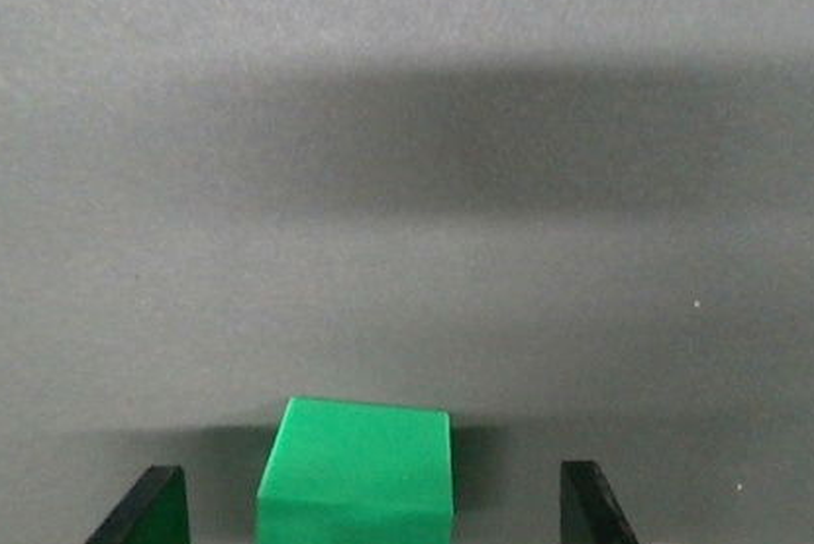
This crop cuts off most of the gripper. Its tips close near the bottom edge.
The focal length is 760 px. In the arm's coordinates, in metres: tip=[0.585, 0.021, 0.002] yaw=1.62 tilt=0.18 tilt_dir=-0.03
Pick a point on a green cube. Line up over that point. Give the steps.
Green cube: pixel (354, 529)
Spot straight below the gripper: (376, 524)
Gap right in the image: about -0.001 m
Gap up in the image: about 0.019 m
Image right, in the arm's axes = (cos(yaw), sin(yaw)) = (cos(1.62), sin(1.62)) = (-0.049, 0.999)
Image up, in the arm's axes = (-sin(yaw), cos(yaw)) = (-0.999, -0.049)
Move = gap right * image right + gap up * image up = -0.001 * (-0.049, 0.999) + 0.019 * (-0.999, -0.049) = (-0.019, -0.002) m
Target = tip + move = (0.585, 0.021) + (-0.019, -0.002) = (0.566, 0.019) m
Distance to move = sqrt((-0.019)^2 + (-0.002)^2) = 0.019 m
Lined up already (within 0.02 m)? 0.019 < 0.02, so yes
